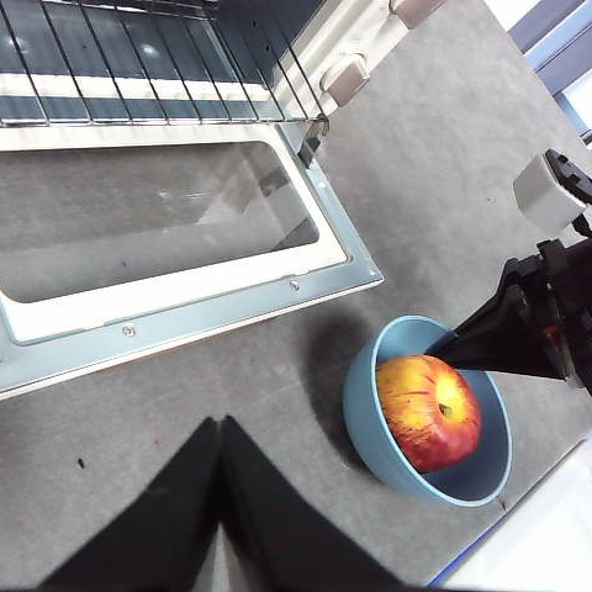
<question>Distance between end-effector fingertips and the apple?
1: 20.7 inches
2: 5.2 inches
3: 10.3 inches</question>
<answer>3</answer>
<question>How far off are the gripper fingertips from the blue bowl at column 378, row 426?
1: 15.0 inches
2: 9.1 inches</question>
<answer>2</answer>
